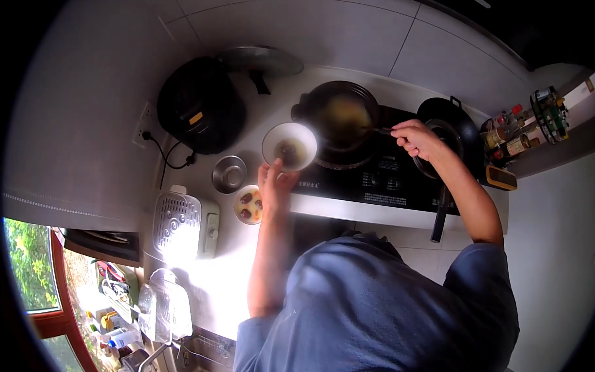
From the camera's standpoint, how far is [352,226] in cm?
143.8

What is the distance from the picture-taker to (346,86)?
541mm

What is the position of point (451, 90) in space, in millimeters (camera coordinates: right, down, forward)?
(734, -473, 685)

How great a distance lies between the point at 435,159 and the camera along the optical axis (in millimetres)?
337

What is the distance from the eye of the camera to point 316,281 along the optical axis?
0.351 metres

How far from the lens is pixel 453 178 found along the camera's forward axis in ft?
1.018

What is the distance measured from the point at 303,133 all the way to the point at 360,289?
0.345 meters

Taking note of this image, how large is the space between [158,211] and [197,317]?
0.515 m

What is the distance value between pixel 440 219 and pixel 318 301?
0.432 metres

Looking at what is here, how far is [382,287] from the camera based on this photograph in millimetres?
242

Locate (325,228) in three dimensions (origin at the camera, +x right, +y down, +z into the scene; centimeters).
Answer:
(18.3, 28.2, 129.7)

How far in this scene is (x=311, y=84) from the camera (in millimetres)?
730

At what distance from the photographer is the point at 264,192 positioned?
41.8 cm

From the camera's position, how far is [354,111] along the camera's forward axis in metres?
0.561

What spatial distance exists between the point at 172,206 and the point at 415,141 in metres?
0.750

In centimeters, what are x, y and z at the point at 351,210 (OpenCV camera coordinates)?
(17.7, 8.0, 64.6)

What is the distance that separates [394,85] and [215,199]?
83.9 centimetres

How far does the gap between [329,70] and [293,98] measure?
0.188 m
